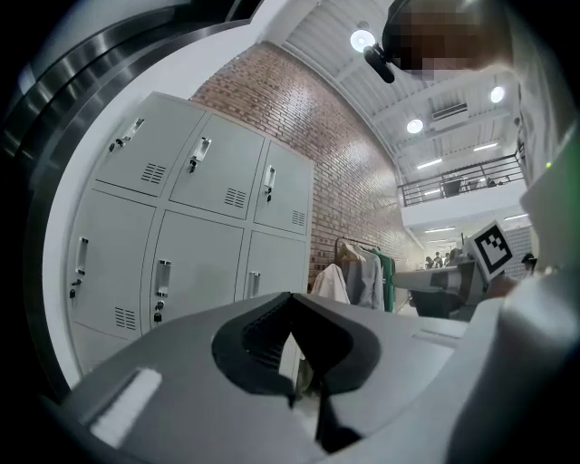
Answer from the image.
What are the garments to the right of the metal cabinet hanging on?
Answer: A clothes rack
Can you tell how far the lockers at column 198, row 227 is from the camera (millimeters)?
Answer: 403 mm
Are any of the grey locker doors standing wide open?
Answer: No, the locker doors in view are shut.
How far would I have to move to get from the spot at column 263, row 235 to the spot at column 257, row 244 in a straight line (millimeters)?
Answer: 44 mm
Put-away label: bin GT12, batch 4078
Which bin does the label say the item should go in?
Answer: Bin GT12
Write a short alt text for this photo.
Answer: A fisheye view past a black gripper shows grey lockers, a brick wall and hanging clothes in a bright, high-ceilinged room.
From the lockers at column 198, row 227, how far is the spot at column 207, row 314 (millimeters)?
Answer: 432 mm
